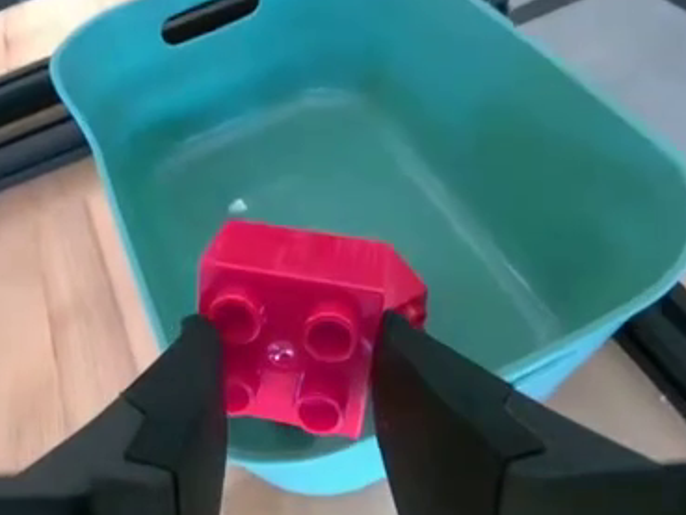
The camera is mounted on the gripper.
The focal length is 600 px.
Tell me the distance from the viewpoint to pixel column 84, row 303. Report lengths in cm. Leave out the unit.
24.6

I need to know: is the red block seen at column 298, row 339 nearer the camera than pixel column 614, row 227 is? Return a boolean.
True

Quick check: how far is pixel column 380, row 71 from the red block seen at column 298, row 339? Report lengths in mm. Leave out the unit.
210

